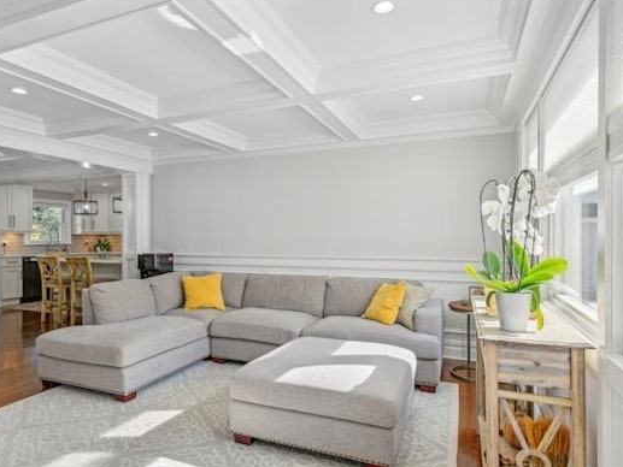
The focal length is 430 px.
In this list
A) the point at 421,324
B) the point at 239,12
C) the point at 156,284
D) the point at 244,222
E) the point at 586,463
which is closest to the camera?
the point at 586,463

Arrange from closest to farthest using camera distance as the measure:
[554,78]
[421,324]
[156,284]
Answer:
1. [554,78]
2. [421,324]
3. [156,284]

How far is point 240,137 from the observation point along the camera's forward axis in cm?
534

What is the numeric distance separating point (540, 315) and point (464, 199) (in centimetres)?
293

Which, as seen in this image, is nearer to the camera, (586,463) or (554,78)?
(586,463)

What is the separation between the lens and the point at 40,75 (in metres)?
2.86

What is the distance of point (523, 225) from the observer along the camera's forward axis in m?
1.93

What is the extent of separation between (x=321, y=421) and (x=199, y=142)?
381 centimetres

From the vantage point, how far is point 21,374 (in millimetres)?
3760

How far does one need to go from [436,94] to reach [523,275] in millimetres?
2418

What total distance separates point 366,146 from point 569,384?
12.2 feet

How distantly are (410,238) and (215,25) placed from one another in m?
3.22

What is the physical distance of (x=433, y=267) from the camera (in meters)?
4.73

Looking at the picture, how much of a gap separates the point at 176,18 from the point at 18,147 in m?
3.06

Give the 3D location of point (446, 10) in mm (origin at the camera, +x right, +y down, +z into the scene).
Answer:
(765, -1276, 2504)

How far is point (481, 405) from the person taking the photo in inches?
104

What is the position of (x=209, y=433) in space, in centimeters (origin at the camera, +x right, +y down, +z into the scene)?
(-66, 129, 269)

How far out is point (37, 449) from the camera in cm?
242

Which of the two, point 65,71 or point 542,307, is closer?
point 542,307

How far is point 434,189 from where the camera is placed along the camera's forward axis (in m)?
4.74

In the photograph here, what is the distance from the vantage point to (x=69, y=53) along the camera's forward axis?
288 centimetres

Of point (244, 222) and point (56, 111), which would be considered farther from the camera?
point (244, 222)

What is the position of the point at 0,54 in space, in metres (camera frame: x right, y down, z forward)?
(-1.96, -1.13, 2.57)
